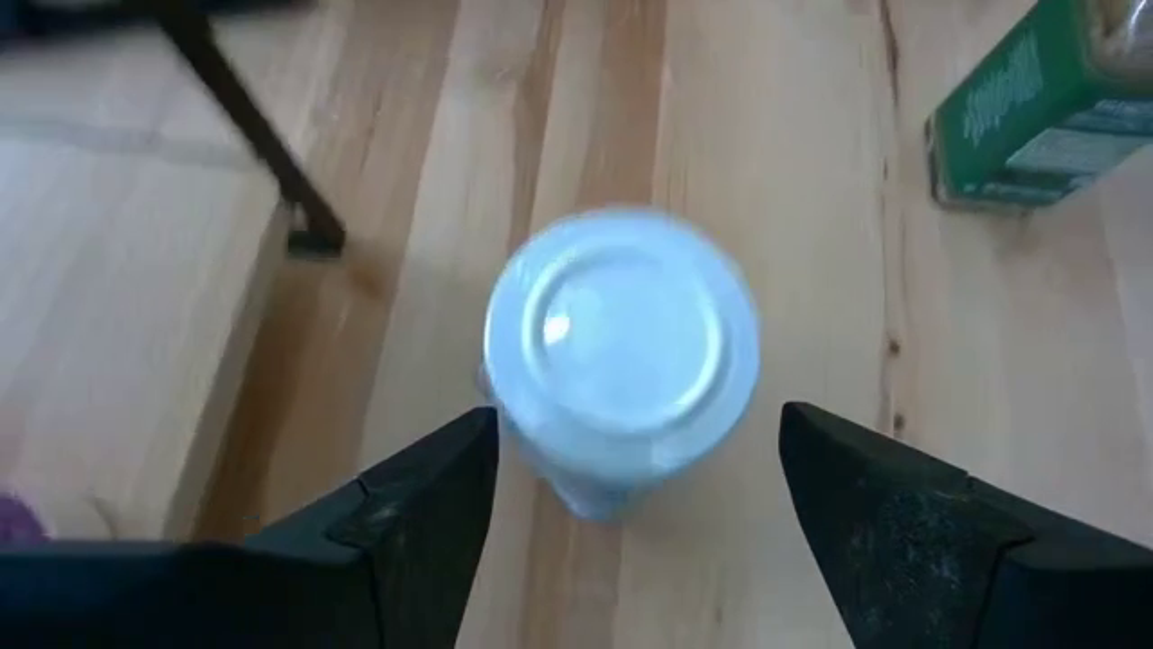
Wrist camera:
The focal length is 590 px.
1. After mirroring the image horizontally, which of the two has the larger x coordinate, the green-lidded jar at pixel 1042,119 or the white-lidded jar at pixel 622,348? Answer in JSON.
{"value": "the white-lidded jar"}
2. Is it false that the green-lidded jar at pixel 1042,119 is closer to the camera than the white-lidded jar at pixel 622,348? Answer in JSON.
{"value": "yes"}
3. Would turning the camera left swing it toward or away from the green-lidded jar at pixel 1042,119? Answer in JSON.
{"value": "away from"}
